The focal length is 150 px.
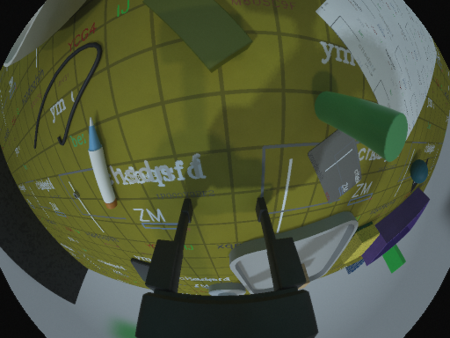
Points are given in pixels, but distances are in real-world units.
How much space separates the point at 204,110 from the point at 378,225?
39.8cm

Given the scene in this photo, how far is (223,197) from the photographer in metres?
0.138

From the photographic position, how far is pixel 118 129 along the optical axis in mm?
102

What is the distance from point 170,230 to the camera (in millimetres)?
166

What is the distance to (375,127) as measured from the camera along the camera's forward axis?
43 mm

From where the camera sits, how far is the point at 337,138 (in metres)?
0.107

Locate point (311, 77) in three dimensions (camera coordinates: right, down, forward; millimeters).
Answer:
(62, -66, 84)

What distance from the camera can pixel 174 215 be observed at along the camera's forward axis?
0.498 feet

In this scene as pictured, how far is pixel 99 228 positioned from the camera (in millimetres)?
178

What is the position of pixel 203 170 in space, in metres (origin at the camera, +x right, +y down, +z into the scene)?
(-0.018, 0.002, 0.123)

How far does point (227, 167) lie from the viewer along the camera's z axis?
0.122 m

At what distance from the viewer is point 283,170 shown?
0.125m

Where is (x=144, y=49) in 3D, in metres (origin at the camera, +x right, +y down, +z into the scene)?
(-0.055, -0.082, 0.072)
